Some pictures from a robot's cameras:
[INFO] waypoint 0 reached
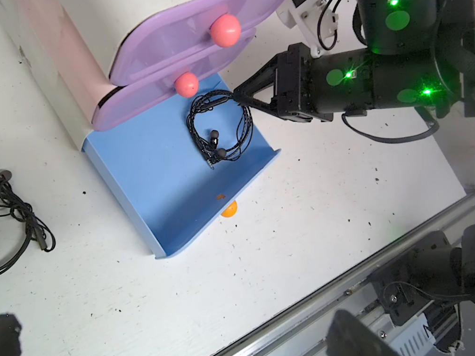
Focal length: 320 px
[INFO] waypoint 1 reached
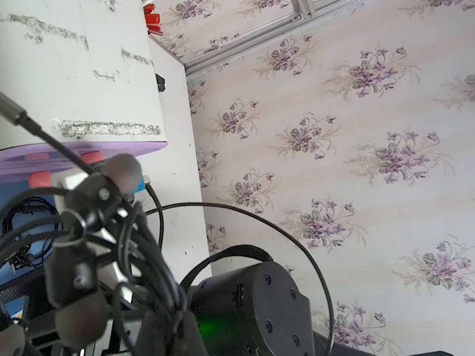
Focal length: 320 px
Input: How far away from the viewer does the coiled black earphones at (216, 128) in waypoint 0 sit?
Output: 440 millimeters
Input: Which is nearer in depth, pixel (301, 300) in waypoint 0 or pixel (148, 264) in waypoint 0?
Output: pixel (148, 264) in waypoint 0
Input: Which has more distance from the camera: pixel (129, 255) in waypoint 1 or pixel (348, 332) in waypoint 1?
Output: pixel (348, 332) in waypoint 1
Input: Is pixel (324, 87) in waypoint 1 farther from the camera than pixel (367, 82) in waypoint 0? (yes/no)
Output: yes
